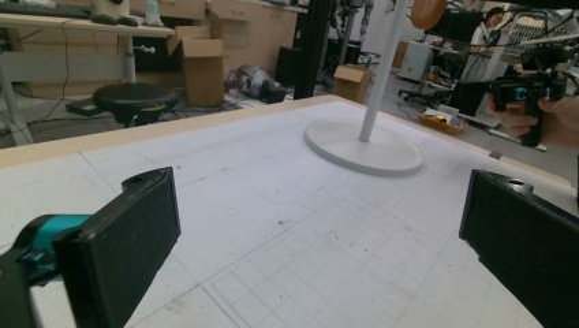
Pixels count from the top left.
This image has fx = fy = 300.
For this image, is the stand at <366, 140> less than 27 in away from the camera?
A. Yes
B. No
A
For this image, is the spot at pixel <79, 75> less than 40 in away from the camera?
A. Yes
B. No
B
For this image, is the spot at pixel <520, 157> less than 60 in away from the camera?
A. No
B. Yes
A
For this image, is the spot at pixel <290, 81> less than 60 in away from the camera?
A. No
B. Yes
A
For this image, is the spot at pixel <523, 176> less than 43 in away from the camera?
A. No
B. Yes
B
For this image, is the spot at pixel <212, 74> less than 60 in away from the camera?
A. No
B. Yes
A
